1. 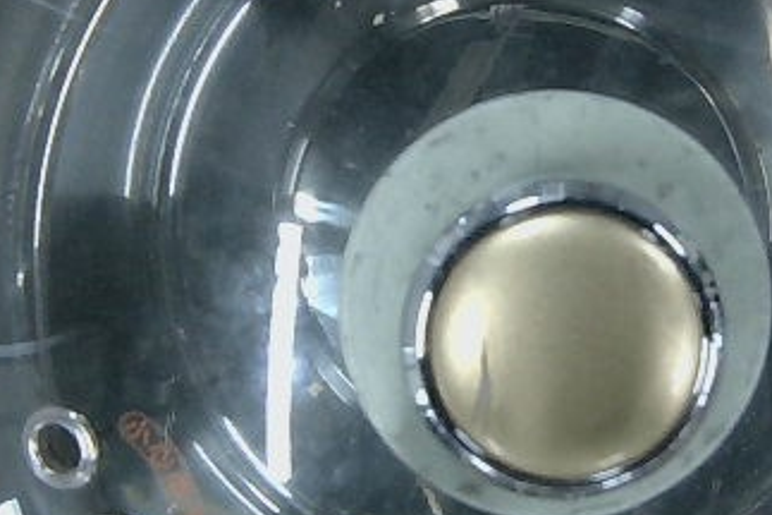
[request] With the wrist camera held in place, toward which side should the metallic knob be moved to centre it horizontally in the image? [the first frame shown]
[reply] left
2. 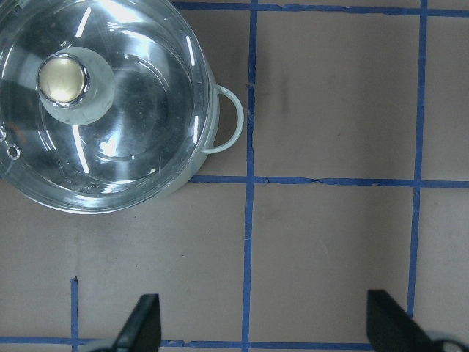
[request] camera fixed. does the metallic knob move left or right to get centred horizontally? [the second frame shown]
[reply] right
